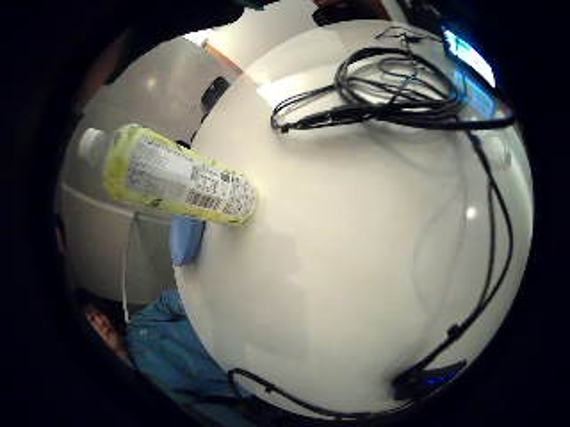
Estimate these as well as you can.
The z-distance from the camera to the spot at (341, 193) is 11.1 centimeters.
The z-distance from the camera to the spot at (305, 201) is 12.8 centimeters.
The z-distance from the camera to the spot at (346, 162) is 11.4 centimeters.
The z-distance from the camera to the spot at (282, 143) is 16.4 centimeters.
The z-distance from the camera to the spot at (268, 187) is 15.7 centimeters.
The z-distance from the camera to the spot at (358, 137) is 11.2 centimeters.
